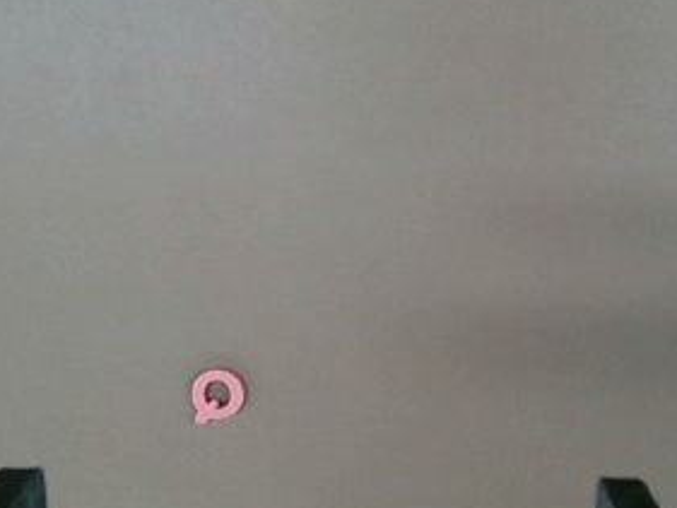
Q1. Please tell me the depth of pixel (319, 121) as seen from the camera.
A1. 58.3 cm

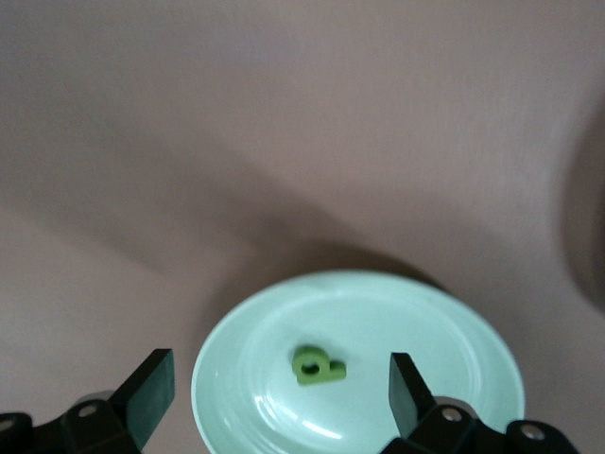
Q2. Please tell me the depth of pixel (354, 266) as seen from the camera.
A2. 21.6 cm

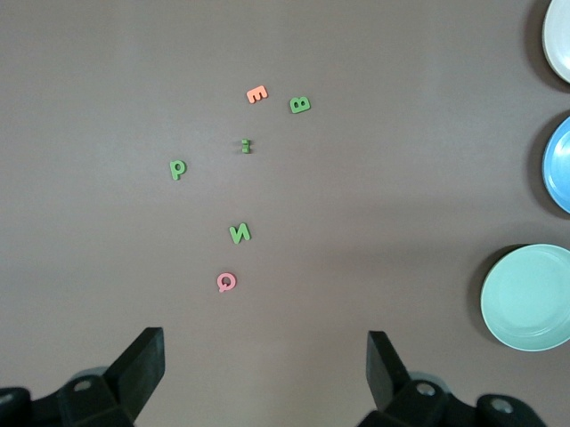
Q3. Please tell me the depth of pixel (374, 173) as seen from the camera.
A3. 60.9 cm

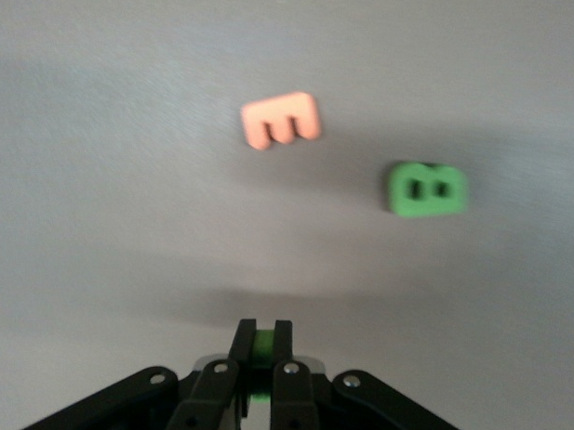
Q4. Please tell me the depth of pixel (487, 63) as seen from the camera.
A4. 15.4 cm

